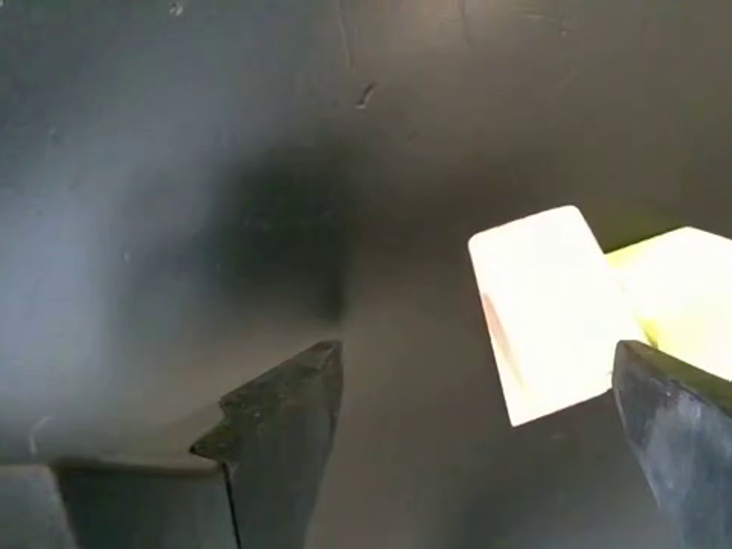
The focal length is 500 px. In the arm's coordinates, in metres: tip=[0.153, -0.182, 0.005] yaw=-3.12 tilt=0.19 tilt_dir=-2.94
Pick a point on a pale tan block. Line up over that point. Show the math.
Pale tan block: at (549, 311)
Spot straight below the gripper: (469, 336)
Offset right in the image: about 0.012 m
Offset up in the image: about 0.014 m
Image right, in the arm's axes = (cos(yaw), sin(yaw)) = (cos(-3.12), sin(-3.12)) = (-1.000, -0.022)
Image up, in the arm's axes = (-sin(yaw), cos(yaw)) = (0.022, -1.000)
Move = offset right * image right + offset up * image up = 0.012 * (-1.000, -0.022) + 0.014 * (0.022, -1.000) = (-0.012, -0.014) m
New position = tip + move = (0.153, -0.182) + (-0.012, -0.014) = (0.141, -0.196) m
Distance to move = sqrt((-0.012)^2 + (-0.014)^2) = 0.018 m
Lined up to begin with (within 0.02 m)? 0.018 < 0.02, so yes
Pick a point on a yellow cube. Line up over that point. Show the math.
Yellow cube: at (705, 298)
Spot straight below the gripper: (469, 336)
Offset right in the image: about 0.046 m
Offset up in the image: about 0.015 m
Image right, in the arm's axes = (cos(yaw), sin(yaw)) = (cos(-3.12), sin(-3.12)) = (-1.000, -0.022)
Image up, in the arm's axes = (-sin(yaw), cos(yaw)) = (0.022, -1.000)
Move = offset right * image right + offset up * image up = 0.046 * (-1.000, -0.022) + 0.015 * (0.022, -1.000) = (-0.046, -0.016) m
New position = tip + move = (0.153, -0.182) + (-0.046, -0.016) = (0.107, -0.198) m
Distance to move = sqrt((-0.046)^2 + (-0.016)^2) = 0.049 m
Lined up to begin with (within 0.02 m)? 0.049 >= 0.02, so no
